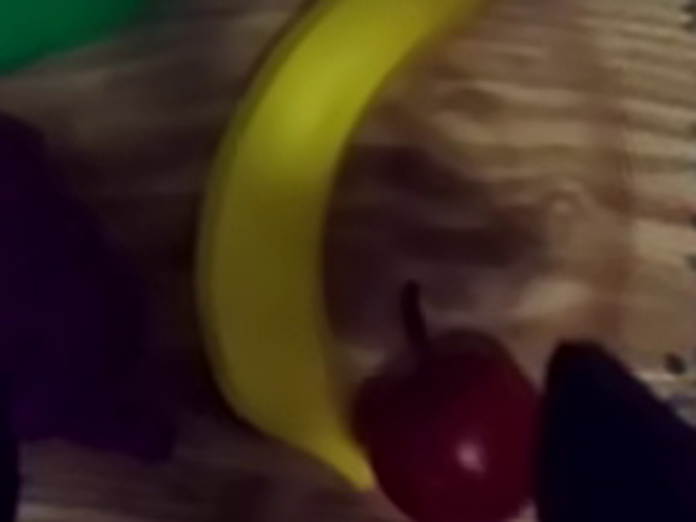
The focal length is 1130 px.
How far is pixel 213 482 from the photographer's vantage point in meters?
0.32

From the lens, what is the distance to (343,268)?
31.3cm

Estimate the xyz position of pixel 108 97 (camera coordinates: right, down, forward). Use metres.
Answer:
(-0.067, -0.046, 0.310)

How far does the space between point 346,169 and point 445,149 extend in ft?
0.09

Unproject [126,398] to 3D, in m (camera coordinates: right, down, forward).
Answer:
(-0.062, 0.039, 0.314)

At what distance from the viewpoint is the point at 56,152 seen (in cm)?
31.0

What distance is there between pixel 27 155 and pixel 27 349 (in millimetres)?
52

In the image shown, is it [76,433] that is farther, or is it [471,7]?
[76,433]

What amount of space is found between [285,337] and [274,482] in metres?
0.05

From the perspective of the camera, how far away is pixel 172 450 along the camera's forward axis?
31.6 cm

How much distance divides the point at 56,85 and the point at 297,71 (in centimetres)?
7.8

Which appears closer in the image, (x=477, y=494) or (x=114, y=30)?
(x=477, y=494)

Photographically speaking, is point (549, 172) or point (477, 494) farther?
point (549, 172)

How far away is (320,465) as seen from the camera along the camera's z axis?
0.32 m

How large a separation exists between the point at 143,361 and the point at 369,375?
6.4cm

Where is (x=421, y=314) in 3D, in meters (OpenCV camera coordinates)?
(0.020, 0.015, 0.314)

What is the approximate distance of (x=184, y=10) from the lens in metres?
0.31

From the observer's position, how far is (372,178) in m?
0.31

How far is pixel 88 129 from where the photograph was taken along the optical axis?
0.31 metres

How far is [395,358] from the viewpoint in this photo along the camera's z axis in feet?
1.02
